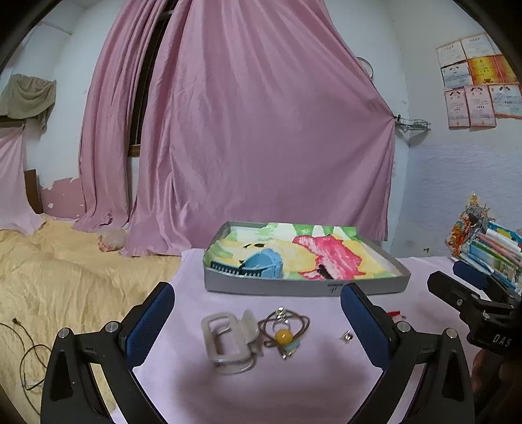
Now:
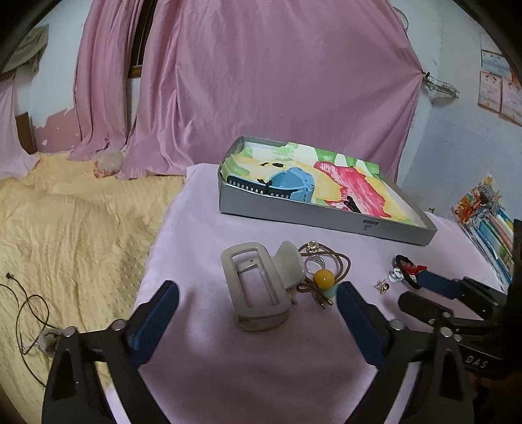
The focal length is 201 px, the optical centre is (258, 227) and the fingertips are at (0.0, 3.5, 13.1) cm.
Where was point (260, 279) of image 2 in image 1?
[234, 339]
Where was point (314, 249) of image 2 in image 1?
[281, 315]
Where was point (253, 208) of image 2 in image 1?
[231, 286]
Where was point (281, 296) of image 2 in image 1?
[243, 349]
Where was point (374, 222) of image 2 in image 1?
[338, 284]
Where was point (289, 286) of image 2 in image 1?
[249, 341]
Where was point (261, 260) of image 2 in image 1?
[230, 323]
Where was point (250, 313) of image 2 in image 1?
[219, 359]
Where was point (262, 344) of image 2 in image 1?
[233, 383]
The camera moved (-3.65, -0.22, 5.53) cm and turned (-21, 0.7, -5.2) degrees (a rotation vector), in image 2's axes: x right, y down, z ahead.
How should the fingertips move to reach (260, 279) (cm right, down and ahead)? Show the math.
Same point in image 1: (234, 339)
Lens distortion: too large to triangulate
Depth by eye ≈ 16.2 cm
Right of the camera = (x - centre x) · depth / focal length = (260 - 258) · 16.2 / 201 = 0.2 cm
Down from the camera = (y - centre y) · depth / focal length = (279 - 227) · 16.2 / 201 = 4.2 cm
Offset = (right, down, depth) - fingertips = (0.2, 4.2, 16.2) - (0.0, 3.5, 13.1) = (0.2, 0.7, 3.1) cm
Would closing now pinch that exact spot? no
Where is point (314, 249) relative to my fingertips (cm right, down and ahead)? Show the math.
Same point in image 1: (281, 315)
Lens distortion: small
With the camera's turn undone = (281, 315) rotated by (21, -0.7, 5.2) degrees = (272, 238)
Parallax in x = 272 - 314 = -42 px
Pixels from centre = 272 - 258 = 14 px
Depth = (focal length · move right - pixels from centre · move ahead) / parallax = (201 · (-3.65) - 14 · 5.53) / (-42) = (-733.65 - 77.42) / (-42) = -811.07 / (-42) = 19.3 cm
Right of the camera ≈ 5.5 cm
Down from the camera ≈ 2.2 cm
Offset = (right, down, depth) - fingertips = (5.5, 2.2, 19.3) - (0.0, 3.5, 13.1) = (5.5, -1.3, 6.2) cm
Would closing now pinch that exact spot? no
